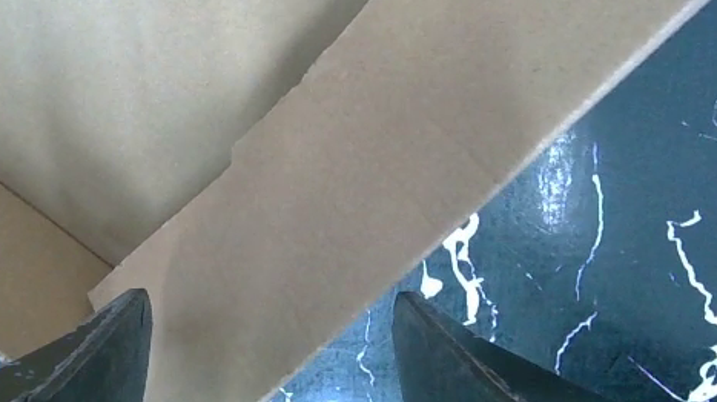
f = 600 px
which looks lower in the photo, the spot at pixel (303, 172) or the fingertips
The fingertips are lower in the photo.
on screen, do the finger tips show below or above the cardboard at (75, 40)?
The finger tips appear below the cardboard at (75, 40) in the shot.
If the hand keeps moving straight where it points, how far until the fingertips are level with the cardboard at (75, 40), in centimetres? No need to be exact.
Approximately 7 centimetres.
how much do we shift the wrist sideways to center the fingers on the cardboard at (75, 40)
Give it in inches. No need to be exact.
Something like 2 inches to the left.
